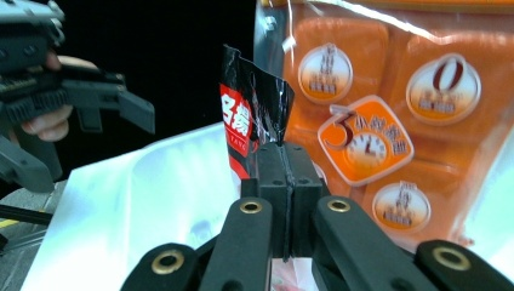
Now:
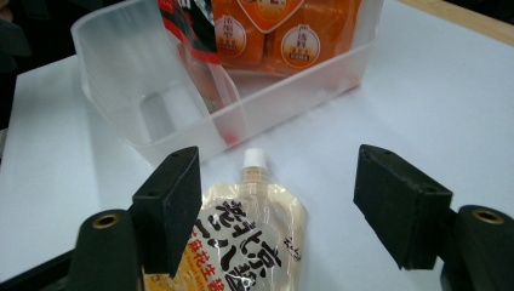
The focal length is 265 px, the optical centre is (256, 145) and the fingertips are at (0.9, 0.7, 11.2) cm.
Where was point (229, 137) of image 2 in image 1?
out of view
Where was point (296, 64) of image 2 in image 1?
[392, 226]
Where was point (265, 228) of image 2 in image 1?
out of view
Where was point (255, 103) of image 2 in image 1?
out of view
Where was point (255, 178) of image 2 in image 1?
out of view
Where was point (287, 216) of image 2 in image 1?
out of view
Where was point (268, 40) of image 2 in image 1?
[356, 193]
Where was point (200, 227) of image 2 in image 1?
out of view
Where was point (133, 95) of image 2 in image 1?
[180, 222]
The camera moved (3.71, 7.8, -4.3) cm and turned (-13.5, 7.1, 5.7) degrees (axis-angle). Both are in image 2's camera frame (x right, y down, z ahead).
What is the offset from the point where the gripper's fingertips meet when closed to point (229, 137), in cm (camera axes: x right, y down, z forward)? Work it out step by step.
In image 1: out of view, so can't triangulate
Depth ≈ 21.6 cm
Right of the camera = (x - centre x) × depth / focal length = (229 - 256) × 21.6 / 265 = -2.2 cm
Down from the camera = (y - centre y) × depth / focal length = (137 - 145) × 21.6 / 265 = -0.7 cm
Offset = (right, down, depth) - fingertips = (-2.2, -0.7, 21.6) - (0.9, 0.7, 11.2) = (-3.1, -1.4, 10.4) cm
Between the fingers? no
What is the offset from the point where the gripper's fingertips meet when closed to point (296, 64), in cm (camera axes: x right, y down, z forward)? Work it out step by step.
In image 1: (392, 226)
Lens distortion: small
Without the rotation = (392, 226) rotated by (13.5, -7.1, -5.7) degrees = (352, 148)
Shift in y = 148 - 64 = 84 px
Pixels from centre = 148 - 145 = 3 px
Depth = (focal length × move down - pixels from centre × move ahead) / shift = (265 × 7.8 - 3 × (-4.3)) / 84 = (2067 - (-12.9)) / 84 = 2079.9 / 84 = 24.8 cm
Right of the camera = (x - centre x) × depth / focal length = (296 - 256) × 24.8 / 265 = 3.7 cm
Down from the camera = (y - centre y) × depth / focal length = (64 - 145) × 24.8 / 265 = -7.6 cm
Offset = (right, down, depth) - fingertips = (3.7, -7.6, 24.8) - (0.9, 0.7, 11.2) = (2.8, -8.3, 13.6) cm
Between the fingers? no
